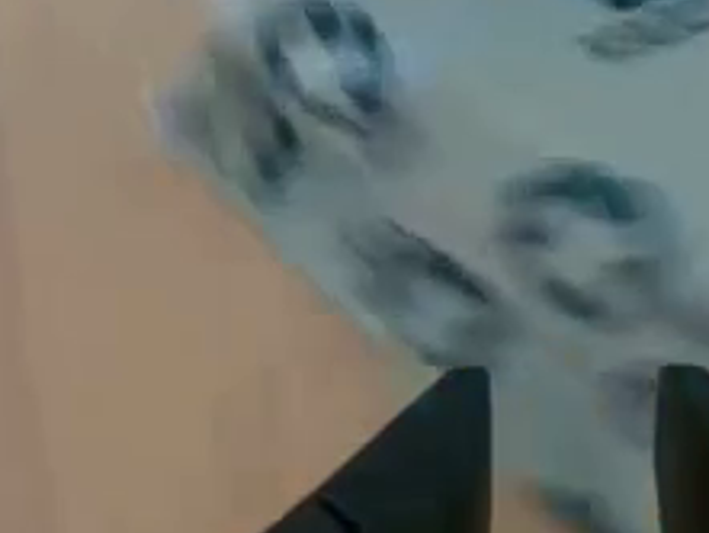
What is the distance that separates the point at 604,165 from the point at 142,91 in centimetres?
9.6

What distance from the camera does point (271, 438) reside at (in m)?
0.194

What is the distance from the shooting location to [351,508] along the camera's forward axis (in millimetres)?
73

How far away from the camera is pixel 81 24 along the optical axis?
0.220m

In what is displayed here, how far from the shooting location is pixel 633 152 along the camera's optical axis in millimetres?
169

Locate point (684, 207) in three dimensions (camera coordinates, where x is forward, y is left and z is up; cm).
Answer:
(16.8, -5.5, 1.0)

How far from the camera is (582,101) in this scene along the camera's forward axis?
0.559 feet

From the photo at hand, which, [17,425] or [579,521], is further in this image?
[17,425]

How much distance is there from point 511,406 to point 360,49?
6.7 cm

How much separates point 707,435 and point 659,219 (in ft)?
0.297

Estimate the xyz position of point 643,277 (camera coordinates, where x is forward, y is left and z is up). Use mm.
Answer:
(170, -48, -2)

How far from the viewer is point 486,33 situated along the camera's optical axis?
174 mm

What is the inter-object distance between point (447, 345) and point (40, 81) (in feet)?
0.339

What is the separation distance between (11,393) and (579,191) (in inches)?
4.61

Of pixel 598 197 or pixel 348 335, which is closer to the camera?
pixel 598 197

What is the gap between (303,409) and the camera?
0.633 ft

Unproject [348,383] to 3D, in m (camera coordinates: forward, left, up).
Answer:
(0.191, 0.001, -0.021)

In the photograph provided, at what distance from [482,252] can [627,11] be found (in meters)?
0.047

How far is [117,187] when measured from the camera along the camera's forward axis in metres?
0.211

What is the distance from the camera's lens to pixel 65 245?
212 millimetres
